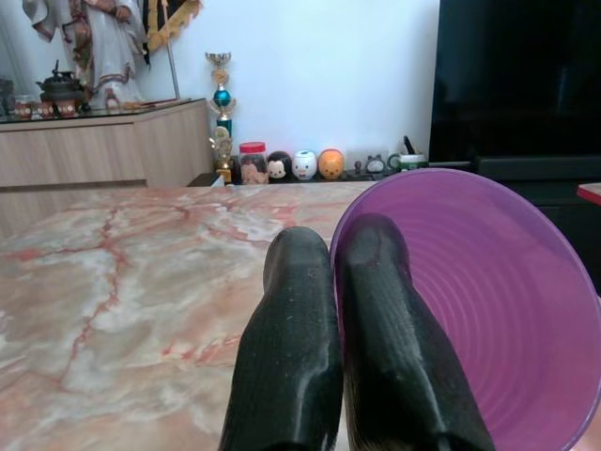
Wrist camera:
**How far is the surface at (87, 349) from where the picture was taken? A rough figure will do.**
Looks like 15 inches.

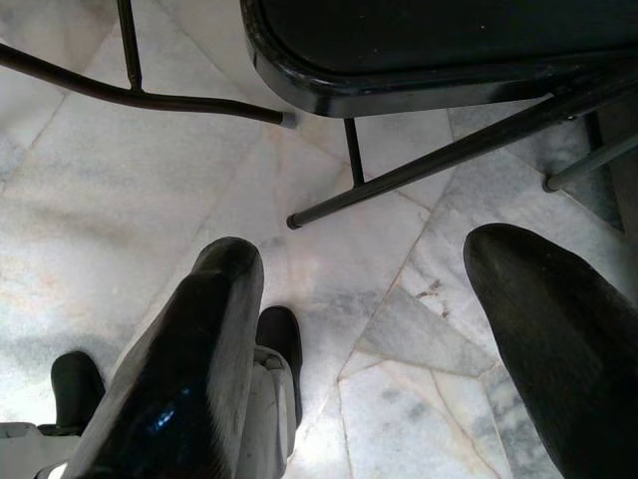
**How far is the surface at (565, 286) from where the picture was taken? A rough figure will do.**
Looks like 3 inches.

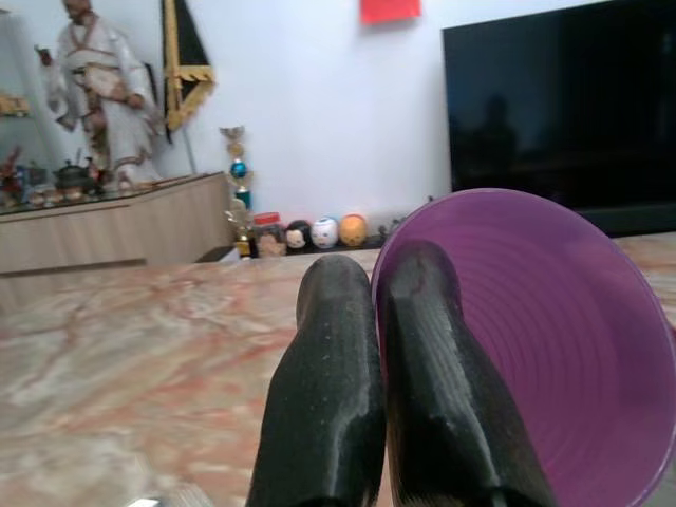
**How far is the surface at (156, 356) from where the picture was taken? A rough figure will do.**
Looks like 23 inches.

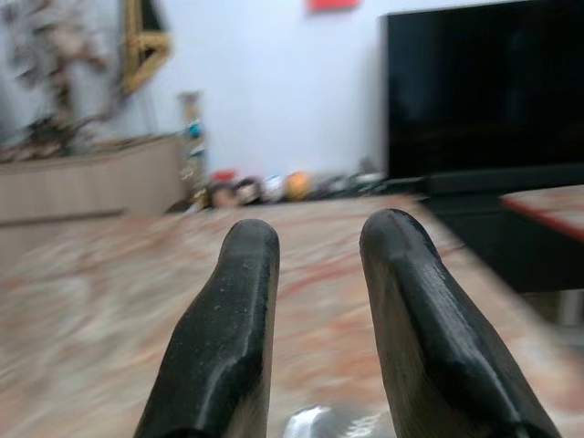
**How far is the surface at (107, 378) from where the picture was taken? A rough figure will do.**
Looks like 15 inches.

